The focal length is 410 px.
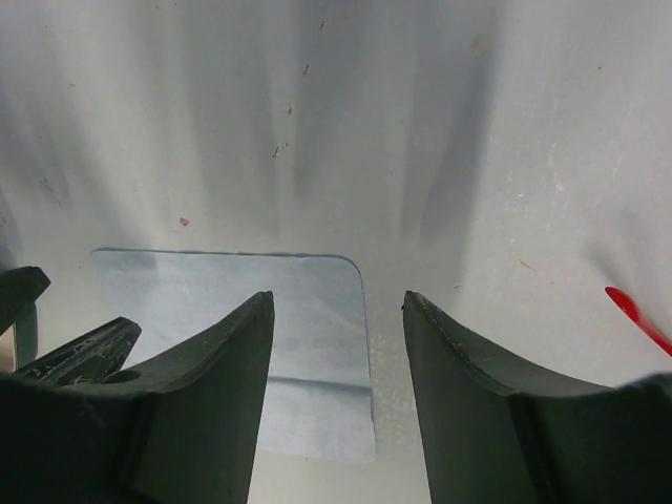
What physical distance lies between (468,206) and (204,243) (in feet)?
0.37

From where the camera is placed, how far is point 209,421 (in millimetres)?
79

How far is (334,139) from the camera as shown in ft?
0.48

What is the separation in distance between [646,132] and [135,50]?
6.86 inches

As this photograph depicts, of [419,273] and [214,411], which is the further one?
[419,273]

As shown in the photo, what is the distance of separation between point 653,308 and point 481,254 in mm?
65

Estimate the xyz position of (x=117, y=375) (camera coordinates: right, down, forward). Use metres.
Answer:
(-0.044, 0.023, 0.079)

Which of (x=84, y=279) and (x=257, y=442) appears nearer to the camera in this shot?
(x=84, y=279)

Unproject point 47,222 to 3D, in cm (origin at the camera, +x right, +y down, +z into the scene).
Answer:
(-14.4, -1.6, 20.0)

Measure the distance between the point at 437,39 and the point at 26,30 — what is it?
6.04 inches

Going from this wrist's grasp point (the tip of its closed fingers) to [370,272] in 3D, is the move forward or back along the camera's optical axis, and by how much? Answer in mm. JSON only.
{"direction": "forward", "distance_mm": 21}

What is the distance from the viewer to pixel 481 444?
0.222 feet

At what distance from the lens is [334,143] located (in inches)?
5.84

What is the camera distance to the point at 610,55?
0.12m

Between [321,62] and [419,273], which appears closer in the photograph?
[321,62]

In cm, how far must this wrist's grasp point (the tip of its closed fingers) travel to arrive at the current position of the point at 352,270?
2.5

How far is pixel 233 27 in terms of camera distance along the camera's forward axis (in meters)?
0.14

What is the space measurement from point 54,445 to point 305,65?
0.13 metres

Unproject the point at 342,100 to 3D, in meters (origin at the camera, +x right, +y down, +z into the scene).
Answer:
(0.001, -0.053, 0.140)

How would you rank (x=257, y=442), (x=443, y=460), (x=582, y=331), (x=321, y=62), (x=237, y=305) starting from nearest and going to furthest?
(x=443, y=460) → (x=321, y=62) → (x=582, y=331) → (x=237, y=305) → (x=257, y=442)

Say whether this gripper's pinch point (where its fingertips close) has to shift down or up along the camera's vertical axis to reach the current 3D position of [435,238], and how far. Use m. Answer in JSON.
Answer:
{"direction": "up", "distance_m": 0.023}

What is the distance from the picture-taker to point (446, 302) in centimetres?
16.9

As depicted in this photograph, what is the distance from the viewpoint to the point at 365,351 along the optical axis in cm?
19.1

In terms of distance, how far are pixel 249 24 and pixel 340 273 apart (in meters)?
0.10

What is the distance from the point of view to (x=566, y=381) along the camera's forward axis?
7.0 centimetres

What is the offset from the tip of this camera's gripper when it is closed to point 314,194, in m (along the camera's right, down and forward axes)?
(-0.009, -0.040, 0.010)

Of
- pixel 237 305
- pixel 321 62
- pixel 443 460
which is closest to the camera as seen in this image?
pixel 443 460
